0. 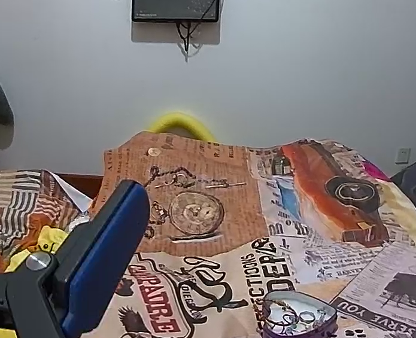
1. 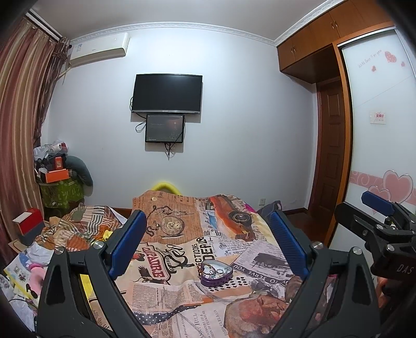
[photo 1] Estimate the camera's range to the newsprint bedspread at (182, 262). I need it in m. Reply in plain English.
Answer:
0.458 metres from the camera.
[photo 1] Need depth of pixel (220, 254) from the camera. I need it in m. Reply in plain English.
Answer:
The depth is 0.518 metres.
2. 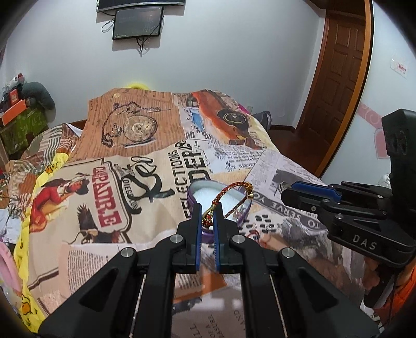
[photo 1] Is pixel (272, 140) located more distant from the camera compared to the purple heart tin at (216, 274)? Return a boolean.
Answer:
True
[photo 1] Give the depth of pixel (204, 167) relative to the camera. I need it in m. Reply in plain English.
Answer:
It's roughly 1.754 metres from the lens.
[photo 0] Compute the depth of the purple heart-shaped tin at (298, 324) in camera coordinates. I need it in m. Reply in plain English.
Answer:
About 0.440 metres from the camera.
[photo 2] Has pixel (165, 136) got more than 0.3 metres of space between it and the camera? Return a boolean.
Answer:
True
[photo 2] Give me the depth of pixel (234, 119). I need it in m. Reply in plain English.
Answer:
Depth: 0.720 metres.
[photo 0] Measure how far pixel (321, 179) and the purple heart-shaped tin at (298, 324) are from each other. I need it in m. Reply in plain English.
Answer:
Best guess: 0.622 metres.
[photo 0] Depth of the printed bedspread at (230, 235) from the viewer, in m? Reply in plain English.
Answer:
The depth is 0.802 metres.
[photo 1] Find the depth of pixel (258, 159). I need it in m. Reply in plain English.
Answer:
It's about 1.867 metres away.
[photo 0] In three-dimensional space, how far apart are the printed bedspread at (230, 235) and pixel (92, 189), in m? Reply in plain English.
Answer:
approx 0.583 metres
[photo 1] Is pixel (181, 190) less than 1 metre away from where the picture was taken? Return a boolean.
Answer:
False
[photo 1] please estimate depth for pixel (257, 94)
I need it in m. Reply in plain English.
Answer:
1.736 metres, roughly.
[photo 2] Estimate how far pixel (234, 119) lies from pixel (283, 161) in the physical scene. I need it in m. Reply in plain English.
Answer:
approx 0.396 metres
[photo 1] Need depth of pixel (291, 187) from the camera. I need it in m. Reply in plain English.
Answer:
Its depth is about 2.043 metres.
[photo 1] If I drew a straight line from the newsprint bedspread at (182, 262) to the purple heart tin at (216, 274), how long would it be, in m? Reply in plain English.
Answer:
Estimated: 0.129 metres.
